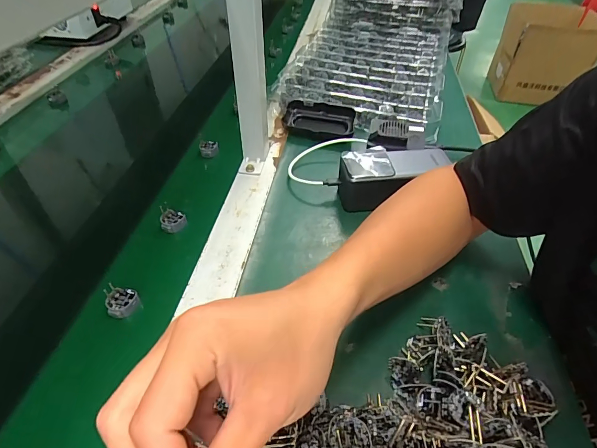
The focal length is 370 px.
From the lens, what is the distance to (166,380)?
15.0 cm

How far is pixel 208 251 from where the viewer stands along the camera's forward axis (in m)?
0.40

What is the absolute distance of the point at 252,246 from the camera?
0.41 meters

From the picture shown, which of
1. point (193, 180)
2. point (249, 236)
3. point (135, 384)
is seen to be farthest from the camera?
point (193, 180)

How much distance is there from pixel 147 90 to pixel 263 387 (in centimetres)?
99.9

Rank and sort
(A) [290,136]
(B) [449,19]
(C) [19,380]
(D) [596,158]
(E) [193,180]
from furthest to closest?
1. (C) [19,380]
2. (B) [449,19]
3. (A) [290,136]
4. (E) [193,180]
5. (D) [596,158]

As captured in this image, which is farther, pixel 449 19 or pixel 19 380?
pixel 19 380

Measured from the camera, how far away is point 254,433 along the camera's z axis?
0.16m

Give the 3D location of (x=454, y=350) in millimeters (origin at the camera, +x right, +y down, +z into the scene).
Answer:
(135, 110, 317)

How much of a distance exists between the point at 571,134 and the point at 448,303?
0.586ft

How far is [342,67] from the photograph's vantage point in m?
0.68

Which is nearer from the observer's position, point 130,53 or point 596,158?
point 596,158

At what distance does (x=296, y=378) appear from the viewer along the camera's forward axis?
0.570ft

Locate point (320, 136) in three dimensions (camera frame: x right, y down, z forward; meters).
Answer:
(0.033, -0.130, 0.554)

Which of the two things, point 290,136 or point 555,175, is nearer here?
point 555,175

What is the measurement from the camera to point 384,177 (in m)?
0.42

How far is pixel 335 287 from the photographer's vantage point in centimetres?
22.0

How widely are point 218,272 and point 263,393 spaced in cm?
22.8

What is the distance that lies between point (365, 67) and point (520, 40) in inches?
67.80

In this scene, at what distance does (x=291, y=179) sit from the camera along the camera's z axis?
1.587 feet

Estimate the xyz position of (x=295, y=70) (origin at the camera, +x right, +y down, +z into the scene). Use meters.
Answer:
(-0.004, -0.271, 0.656)

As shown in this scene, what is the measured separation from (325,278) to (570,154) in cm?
19.1

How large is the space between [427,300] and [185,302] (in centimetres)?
23.4
